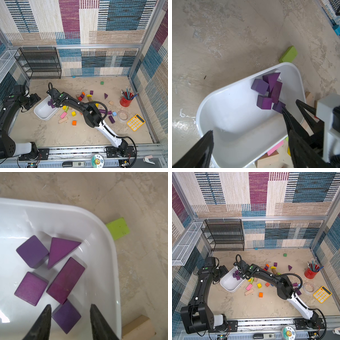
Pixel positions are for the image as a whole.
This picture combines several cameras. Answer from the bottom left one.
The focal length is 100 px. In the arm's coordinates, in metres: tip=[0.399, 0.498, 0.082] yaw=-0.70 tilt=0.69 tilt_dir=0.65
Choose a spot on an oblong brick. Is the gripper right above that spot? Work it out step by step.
Oblong brick: at (66, 279)
Going straight down, the gripper lands at: (66, 301)
Gap right in the image ≈ 0.000 m
Gap up in the image ≈ 0.030 m
Image right, in the arm's axes = (cos(yaw), sin(yaw)) = (cos(-0.70), sin(-0.70)) = (0.765, -0.644)
Image up, in the arm's axes = (-sin(yaw), cos(yaw)) = (0.644, 0.765)
Move = gap right · image right + gap up · image up = 0.000 · (0.765, -0.644) + 0.030 · (0.644, 0.765) = (0.019, 0.023) m
New position = tip + move = (0.399, 0.498) + (0.019, 0.023) = (0.418, 0.521) m
Distance to move = √(0.019² + 0.023²) = 0.030 m
Lined up (within 0.02 m)? 0.030 ≥ 0.02, so no
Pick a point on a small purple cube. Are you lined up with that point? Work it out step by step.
Small purple cube: at (67, 317)
Going straight down, the gripper lands at: (66, 301)
Gap right in the image ≈ 0.001 m
Gap up in the image ≈ -0.019 m
Image right, in the arm's axes = (cos(yaw), sin(yaw)) = (cos(-0.70), sin(-0.70)) = (0.765, -0.644)
Image up, in the arm's axes = (-sin(yaw), cos(yaw)) = (0.644, 0.765)
Move = gap right · image right + gap up · image up = 0.001 · (0.765, -0.644) + (-0.019) · (0.644, 0.765) = (-0.011, -0.015) m
New position = tip + move = (0.399, 0.498) + (-0.011, -0.015) = (0.388, 0.483) m
Distance to move = √((-0.011)² + (-0.015)²) = 0.019 m
Lined up (within 0.02 m)? 0.019 < 0.02, so yes
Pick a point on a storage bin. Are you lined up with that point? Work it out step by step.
Storage bin: at (114, 255)
Going straight down, the gripper lands at: (66, 301)
Gap right in the image ≈ 0.045 m
Gap up in the image ≈ 0.054 m
Image right, in the arm's axes = (cos(yaw), sin(yaw)) = (cos(-0.70), sin(-0.70)) = (0.765, -0.644)
Image up, in the arm's axes = (-sin(yaw), cos(yaw)) = (0.644, 0.765)
Move = gap right · image right + gap up · image up = 0.045 · (0.765, -0.644) + 0.054 · (0.644, 0.765) = (0.069, 0.012) m
New position = tip + move = (0.399, 0.498) + (0.069, 0.012) = (0.468, 0.510) m
Distance to move = √(0.069² + 0.012²) = 0.070 m
Lined up (within 0.02 m)? 0.070 ≥ 0.02, so no
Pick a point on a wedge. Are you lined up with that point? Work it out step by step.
Wedge: at (62, 249)
Going straight down, the gripper lands at: (66, 301)
Gap right in the image ≈ -0.009 m
Gap up in the image ≈ 0.067 m
Image right, in the arm's axes = (cos(yaw), sin(yaw)) = (cos(-0.70), sin(-0.70)) = (0.765, -0.644)
Image up, in the arm's axes = (-sin(yaw), cos(yaw)) = (0.644, 0.765)
Move = gap right · image right + gap up · image up = -0.009 · (0.765, -0.644) + 0.067 · (0.644, 0.765) = (0.036, 0.057) m
New position = tip + move = (0.399, 0.498) + (0.036, 0.057) = (0.435, 0.555) m
Distance to move = √(0.036² + 0.057²) = 0.067 m
Lined up (within 0.02 m)? 0.067 ≥ 0.02, so no
